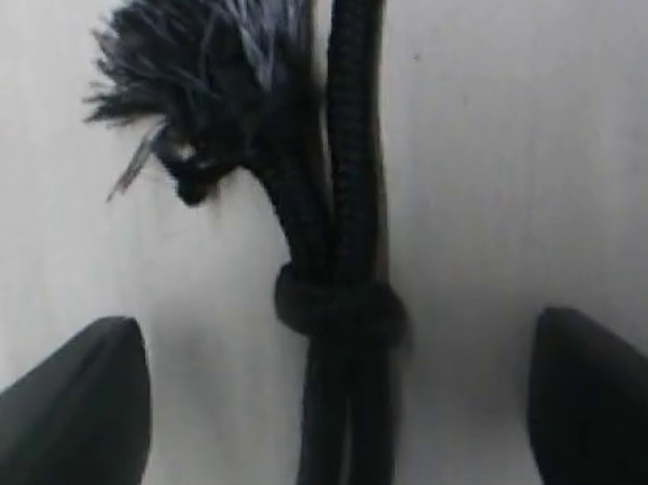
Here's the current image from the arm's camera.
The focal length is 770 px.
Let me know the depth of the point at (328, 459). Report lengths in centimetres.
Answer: It's 13.3cm away.
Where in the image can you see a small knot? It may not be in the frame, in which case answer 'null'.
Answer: (338, 304)
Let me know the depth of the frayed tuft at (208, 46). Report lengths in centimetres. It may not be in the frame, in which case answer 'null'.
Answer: The camera is 11.3cm from the frayed tuft at (208, 46).
